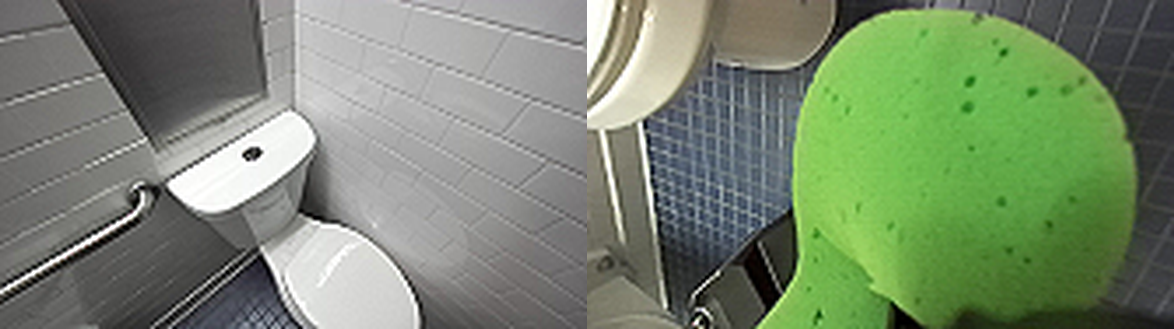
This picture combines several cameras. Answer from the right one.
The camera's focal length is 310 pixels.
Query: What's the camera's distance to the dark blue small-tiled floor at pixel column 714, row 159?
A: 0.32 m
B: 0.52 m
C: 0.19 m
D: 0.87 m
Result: D
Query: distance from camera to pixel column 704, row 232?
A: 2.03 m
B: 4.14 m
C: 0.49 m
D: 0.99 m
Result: D
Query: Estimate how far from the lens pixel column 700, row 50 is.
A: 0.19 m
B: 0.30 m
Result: B
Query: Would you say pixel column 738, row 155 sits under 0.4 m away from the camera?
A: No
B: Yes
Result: A
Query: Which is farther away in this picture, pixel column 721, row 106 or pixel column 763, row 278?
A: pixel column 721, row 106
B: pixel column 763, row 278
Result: A
